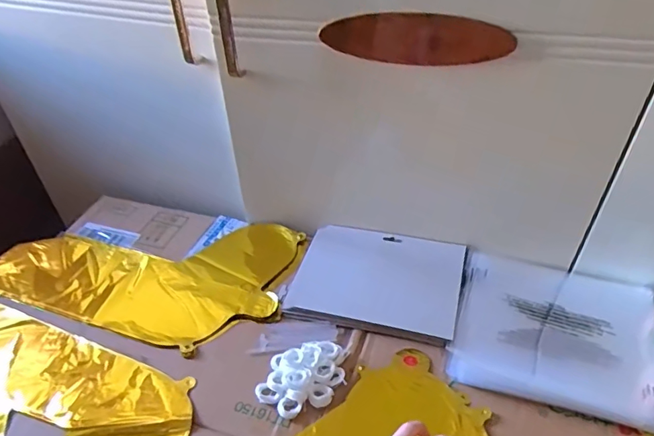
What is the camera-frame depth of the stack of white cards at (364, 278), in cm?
63.1
